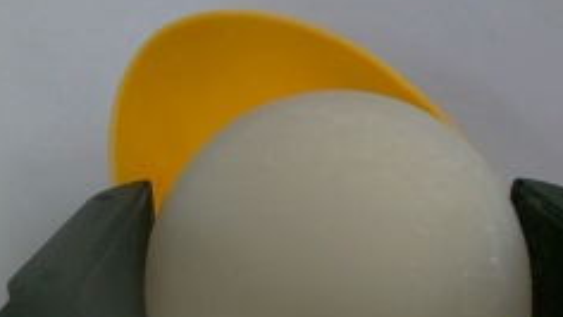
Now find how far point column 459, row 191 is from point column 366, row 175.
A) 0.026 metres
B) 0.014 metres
B)

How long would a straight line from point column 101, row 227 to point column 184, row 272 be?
0.015 metres.

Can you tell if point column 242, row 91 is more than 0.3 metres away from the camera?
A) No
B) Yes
A)

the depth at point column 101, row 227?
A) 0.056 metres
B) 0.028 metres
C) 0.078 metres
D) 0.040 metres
C)

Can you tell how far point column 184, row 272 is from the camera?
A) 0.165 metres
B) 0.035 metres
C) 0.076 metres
C)

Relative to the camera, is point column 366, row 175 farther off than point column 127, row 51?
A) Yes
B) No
B)

